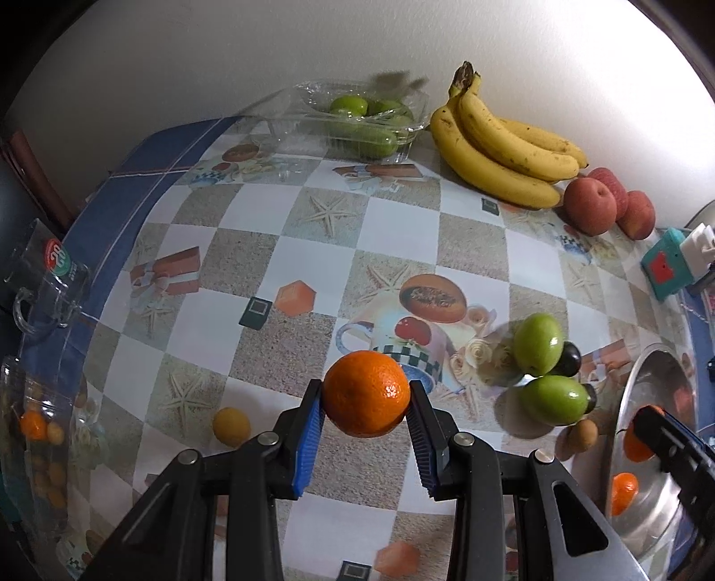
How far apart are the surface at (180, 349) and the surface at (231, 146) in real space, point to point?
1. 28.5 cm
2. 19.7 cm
1
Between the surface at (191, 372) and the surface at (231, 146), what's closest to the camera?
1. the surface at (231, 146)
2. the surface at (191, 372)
2
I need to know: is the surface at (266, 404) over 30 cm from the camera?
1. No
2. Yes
1
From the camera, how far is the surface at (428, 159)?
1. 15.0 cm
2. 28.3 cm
2
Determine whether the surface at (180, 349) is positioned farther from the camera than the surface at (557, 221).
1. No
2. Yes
1
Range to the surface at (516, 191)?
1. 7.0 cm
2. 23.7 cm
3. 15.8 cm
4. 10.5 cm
2
